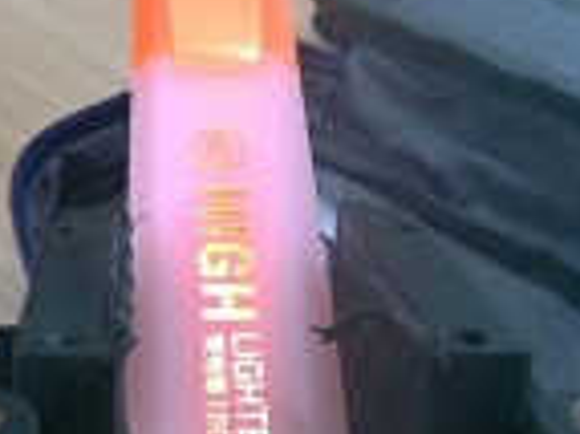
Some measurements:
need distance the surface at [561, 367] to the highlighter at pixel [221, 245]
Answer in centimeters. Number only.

14.5

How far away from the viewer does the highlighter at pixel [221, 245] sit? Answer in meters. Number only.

0.098

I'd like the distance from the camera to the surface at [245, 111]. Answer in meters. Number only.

0.114

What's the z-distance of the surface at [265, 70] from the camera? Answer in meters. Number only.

0.121

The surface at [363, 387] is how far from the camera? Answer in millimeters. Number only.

87

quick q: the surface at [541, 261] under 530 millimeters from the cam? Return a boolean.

True

